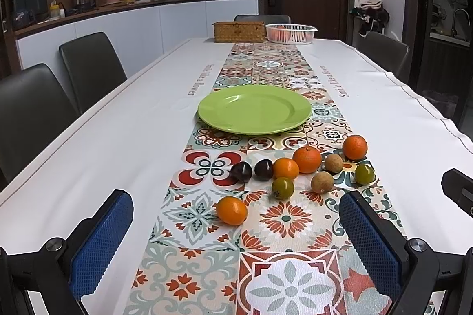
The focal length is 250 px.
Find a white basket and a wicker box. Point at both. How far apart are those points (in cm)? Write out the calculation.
White basket: pixel (290, 33), depth ≈ 112.0 cm
Wicker box: pixel (239, 31), depth ≈ 118.8 cm
Offset across the image ≈ 24.6 cm
Depth offset = 118.8 - 112.0 = 6.8 cm
Straight-line distance = sqrt(offset across the image^2 + depth offset^2) = sqrt(24.6^2 + 6.8^2) = 25.5 cm
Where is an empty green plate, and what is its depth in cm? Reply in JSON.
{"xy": [254, 109], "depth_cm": 50.2}
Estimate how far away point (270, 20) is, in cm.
143.6
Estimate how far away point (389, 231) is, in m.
0.071
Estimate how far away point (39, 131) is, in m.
0.677
